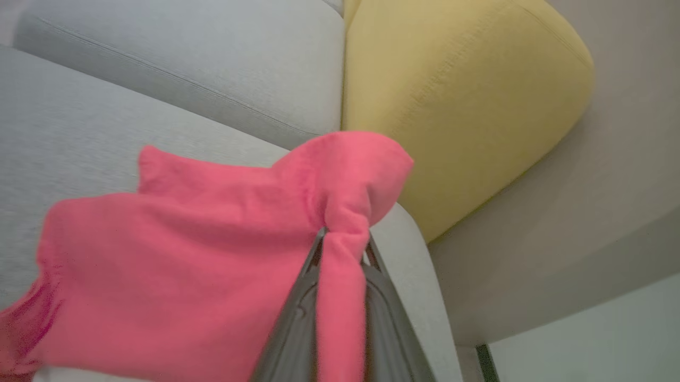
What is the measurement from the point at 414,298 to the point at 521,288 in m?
0.30

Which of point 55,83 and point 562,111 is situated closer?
point 55,83

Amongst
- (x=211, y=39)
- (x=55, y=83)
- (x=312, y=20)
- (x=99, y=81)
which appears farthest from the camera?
(x=312, y=20)

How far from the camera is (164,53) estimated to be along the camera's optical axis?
16.62 inches

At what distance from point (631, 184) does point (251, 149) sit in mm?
556

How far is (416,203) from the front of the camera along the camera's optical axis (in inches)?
21.40

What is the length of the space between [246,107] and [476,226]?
53.4 centimetres

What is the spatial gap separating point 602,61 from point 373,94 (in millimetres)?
426

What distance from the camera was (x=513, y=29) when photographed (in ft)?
1.15

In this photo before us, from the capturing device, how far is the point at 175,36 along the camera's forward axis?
17.76 inches

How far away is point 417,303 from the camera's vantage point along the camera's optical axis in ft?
1.02

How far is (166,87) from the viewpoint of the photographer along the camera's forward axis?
1.356 ft

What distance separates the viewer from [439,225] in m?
0.60

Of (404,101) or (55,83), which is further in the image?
(404,101)

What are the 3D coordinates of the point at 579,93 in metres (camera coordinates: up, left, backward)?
(0.188, -0.380, -0.399)

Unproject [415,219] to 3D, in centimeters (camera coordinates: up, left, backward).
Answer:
(-1.6, -16.5, -57.7)

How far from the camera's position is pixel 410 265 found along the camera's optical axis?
355 mm
